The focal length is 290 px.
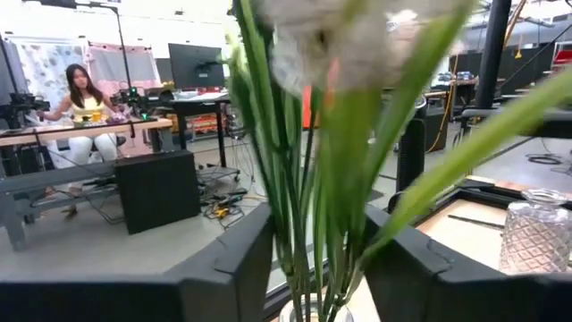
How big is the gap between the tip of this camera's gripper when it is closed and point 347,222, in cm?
2.7

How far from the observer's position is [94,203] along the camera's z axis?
9.790 ft

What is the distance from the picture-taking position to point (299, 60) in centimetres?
7.0

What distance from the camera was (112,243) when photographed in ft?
7.389

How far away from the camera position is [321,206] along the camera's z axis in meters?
0.084

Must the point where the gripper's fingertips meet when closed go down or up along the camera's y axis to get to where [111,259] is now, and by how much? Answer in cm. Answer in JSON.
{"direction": "down", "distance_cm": 66.4}

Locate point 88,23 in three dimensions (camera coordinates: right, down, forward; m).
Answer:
(-2.554, -1.781, 3.644)

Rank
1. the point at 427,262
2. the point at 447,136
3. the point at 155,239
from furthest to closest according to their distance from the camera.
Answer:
the point at 447,136
the point at 155,239
the point at 427,262

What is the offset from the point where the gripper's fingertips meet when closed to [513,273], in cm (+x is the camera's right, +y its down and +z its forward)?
(22.6, 9.6, 19.1)

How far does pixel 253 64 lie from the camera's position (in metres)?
0.074

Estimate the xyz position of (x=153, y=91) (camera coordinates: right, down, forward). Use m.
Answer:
(-1.451, -0.771, 3.088)

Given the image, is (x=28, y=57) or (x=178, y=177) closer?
(x=178, y=177)

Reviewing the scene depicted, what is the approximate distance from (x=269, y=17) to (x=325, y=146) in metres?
0.034

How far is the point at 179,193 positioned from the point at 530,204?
2521 millimetres

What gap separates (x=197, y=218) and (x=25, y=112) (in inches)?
68.19

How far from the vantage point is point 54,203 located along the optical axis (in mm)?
2544

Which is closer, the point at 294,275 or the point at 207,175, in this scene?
the point at 294,275

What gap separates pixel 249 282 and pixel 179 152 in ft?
8.766

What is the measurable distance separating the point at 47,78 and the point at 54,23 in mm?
677

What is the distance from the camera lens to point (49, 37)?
344.9 centimetres

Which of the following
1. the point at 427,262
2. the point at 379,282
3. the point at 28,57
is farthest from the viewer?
the point at 28,57

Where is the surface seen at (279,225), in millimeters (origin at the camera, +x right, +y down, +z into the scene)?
(-3, 20, 93)

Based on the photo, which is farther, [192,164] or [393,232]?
[192,164]

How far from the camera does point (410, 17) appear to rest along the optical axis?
0.061 meters

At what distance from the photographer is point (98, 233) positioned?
2.425m

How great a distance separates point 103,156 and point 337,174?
3.115 metres

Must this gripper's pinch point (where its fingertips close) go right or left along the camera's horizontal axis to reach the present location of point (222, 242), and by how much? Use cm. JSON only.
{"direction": "left", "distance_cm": 2.6}
